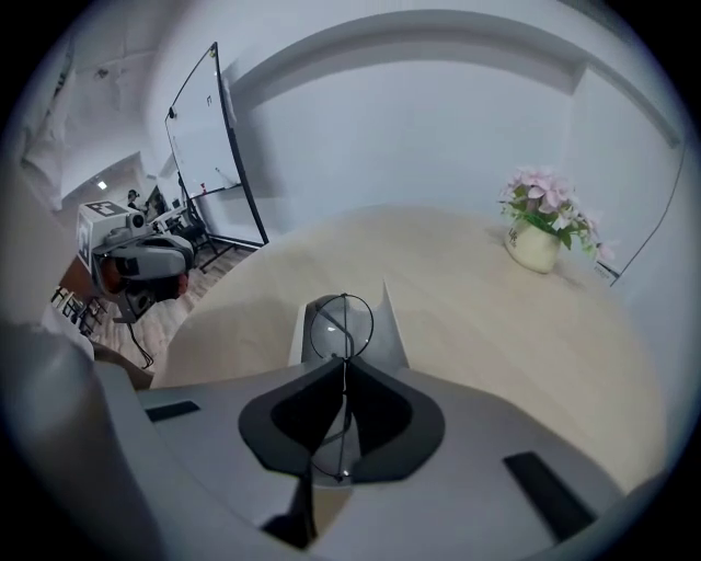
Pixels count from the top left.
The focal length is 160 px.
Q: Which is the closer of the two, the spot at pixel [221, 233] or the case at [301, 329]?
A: The case at [301, 329]
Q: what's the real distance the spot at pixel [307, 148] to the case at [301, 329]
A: 107.5 cm
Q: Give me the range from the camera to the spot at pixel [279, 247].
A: 33.5 cm
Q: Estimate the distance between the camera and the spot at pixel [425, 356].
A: 14.8 cm
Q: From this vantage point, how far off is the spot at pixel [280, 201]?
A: 117.2 cm
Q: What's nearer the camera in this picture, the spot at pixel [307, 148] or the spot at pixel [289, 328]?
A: The spot at pixel [289, 328]
